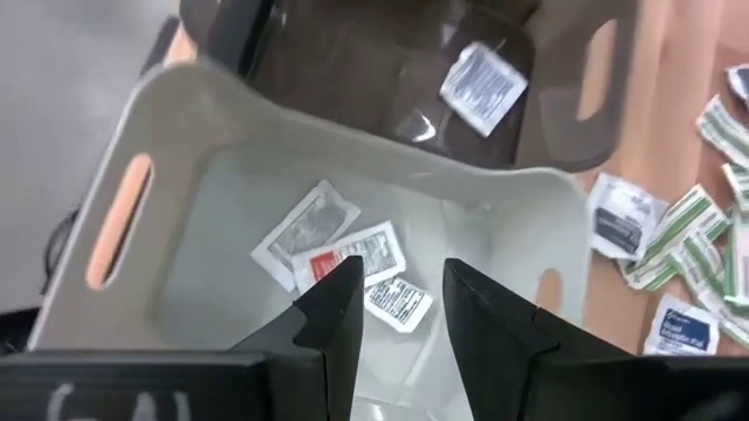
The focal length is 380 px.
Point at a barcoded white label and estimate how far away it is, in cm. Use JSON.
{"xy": [485, 85], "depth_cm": 24.6}
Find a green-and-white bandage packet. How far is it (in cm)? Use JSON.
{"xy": [695, 215], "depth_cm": 25.5}
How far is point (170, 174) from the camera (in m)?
0.181
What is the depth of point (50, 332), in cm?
13.1
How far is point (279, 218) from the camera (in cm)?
21.8
